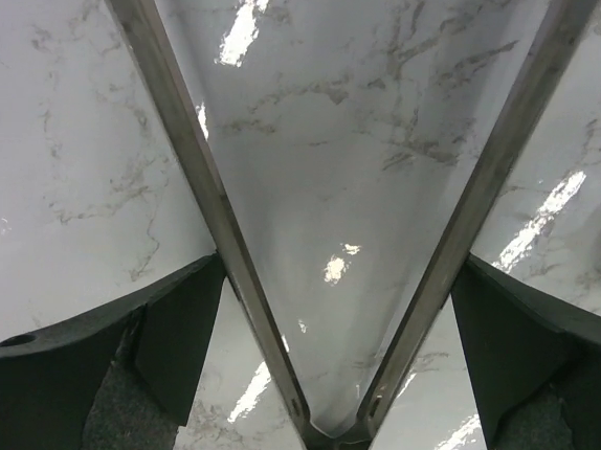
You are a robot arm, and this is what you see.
Lateral offset direction of the marble near 97,217 relative to the TCP: left or right? Use a full sentence.
The side of the gripper that the marble near 97,217 is on is the left.
How much further along its pointing direction must the tool tip go to reach the level of the marble near 97,217? Use a full sentence.
The gripper's remaining advance to be level with the marble near 97,217 is 10 millimeters.
